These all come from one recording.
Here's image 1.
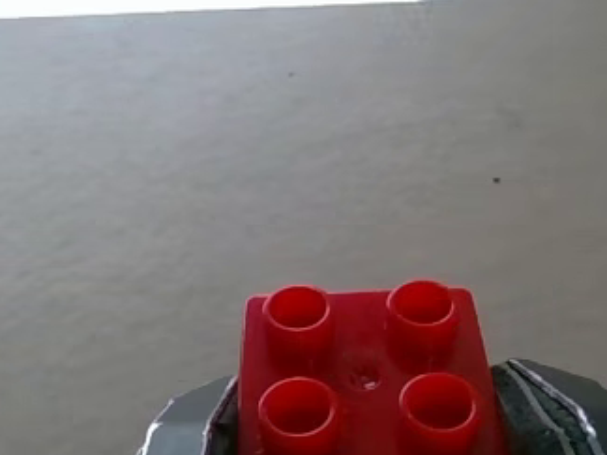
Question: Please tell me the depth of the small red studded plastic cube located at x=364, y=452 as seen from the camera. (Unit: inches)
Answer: around 3.1 inches

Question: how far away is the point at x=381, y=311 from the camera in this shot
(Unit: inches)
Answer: around 3.6 inches

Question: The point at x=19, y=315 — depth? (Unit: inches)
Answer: around 6.0 inches

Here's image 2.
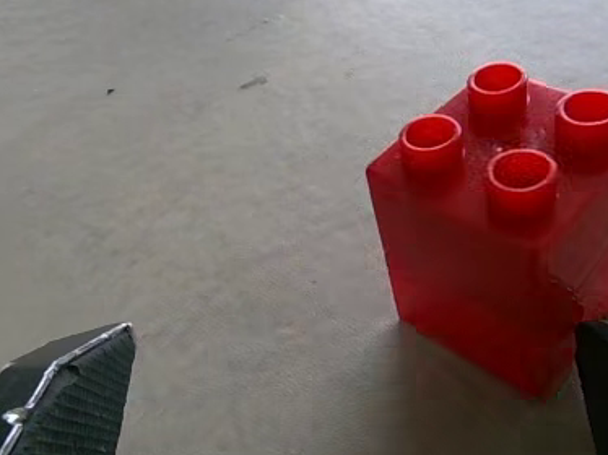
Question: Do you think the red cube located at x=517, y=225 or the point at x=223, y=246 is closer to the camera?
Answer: the red cube located at x=517, y=225

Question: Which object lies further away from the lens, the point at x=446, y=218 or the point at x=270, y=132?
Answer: the point at x=270, y=132

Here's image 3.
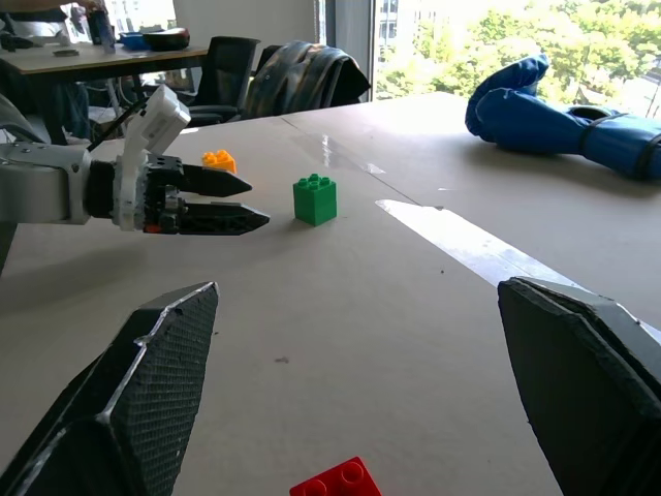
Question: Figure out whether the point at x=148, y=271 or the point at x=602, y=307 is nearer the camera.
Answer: the point at x=602, y=307

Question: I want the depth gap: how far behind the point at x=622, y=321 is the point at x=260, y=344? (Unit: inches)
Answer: around 7.9 inches

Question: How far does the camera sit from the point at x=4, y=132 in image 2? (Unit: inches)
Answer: around 8.7 inches

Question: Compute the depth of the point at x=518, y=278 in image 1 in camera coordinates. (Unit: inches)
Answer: around 5.8 inches

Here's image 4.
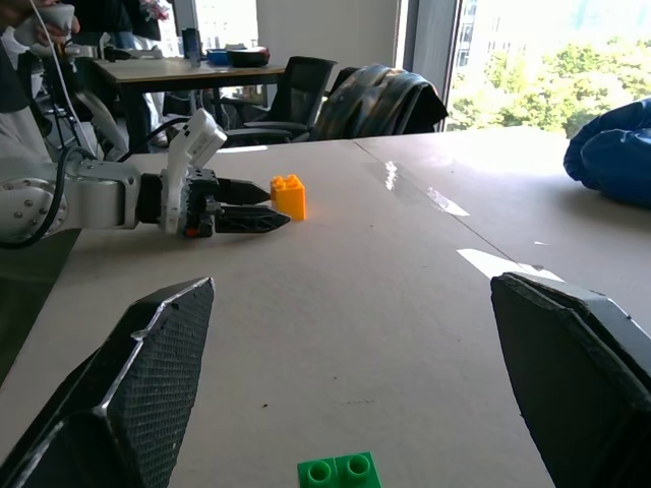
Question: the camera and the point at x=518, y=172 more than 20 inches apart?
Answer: yes

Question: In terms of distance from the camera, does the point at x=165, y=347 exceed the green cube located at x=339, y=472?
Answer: no

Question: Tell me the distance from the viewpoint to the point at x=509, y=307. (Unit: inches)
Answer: around 3.6 inches

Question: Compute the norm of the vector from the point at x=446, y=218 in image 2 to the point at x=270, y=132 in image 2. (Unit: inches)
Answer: around 3.6 inches

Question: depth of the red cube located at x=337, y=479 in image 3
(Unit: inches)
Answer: around 6.2 inches

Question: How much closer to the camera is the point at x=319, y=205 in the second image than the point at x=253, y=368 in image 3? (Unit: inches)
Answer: 3.9 inches

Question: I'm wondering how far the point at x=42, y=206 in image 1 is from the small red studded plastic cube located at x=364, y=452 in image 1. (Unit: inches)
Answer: around 5.1 inches

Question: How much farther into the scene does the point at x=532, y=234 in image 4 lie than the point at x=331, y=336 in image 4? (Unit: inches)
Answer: around 5.6 inches

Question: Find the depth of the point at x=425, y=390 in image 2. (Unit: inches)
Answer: around 4.4 inches

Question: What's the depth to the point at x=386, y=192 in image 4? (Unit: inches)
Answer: around 20.8 inches

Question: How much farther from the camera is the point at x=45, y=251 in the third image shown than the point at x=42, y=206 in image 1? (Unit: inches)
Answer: 7.5 inches

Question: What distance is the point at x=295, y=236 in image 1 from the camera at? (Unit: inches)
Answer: around 6.4 inches

